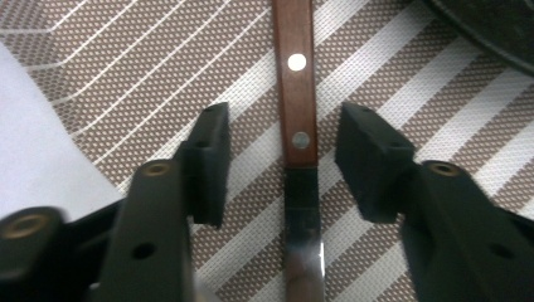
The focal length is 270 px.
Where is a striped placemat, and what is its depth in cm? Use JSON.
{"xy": [130, 61], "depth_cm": 10.6}
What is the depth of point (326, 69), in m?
0.106
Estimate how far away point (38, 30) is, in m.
0.101
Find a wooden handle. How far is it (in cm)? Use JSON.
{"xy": [301, 151], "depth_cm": 9.9}
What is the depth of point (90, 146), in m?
0.105
